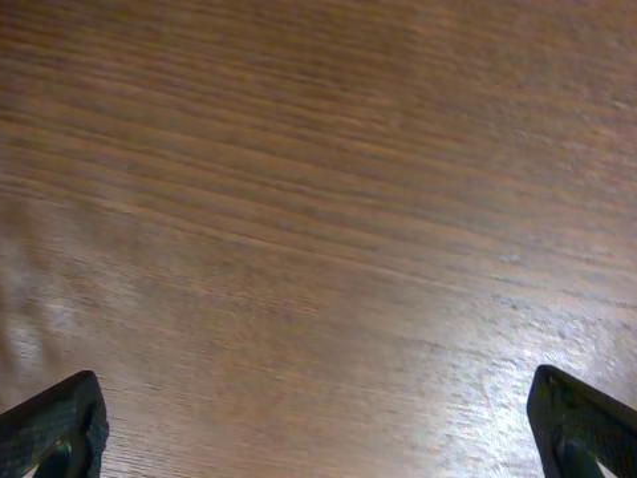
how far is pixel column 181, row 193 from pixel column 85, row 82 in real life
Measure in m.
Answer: 0.048 metres
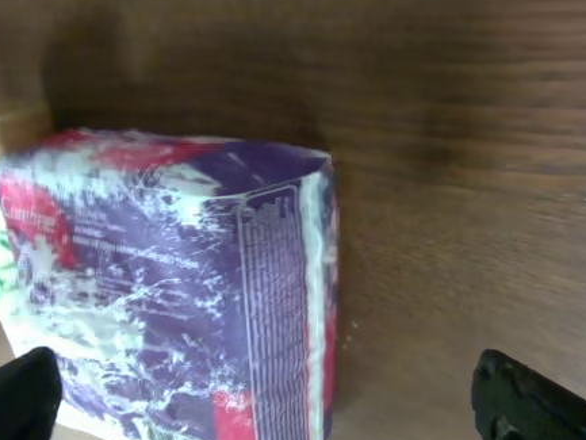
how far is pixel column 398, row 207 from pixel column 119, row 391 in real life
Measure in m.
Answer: 0.112 metres
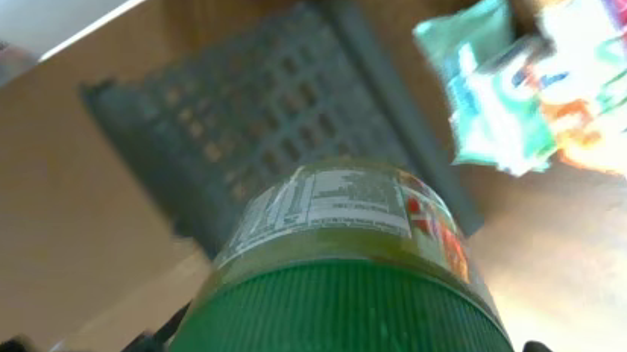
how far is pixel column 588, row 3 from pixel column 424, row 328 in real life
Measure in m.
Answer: 0.188 metres
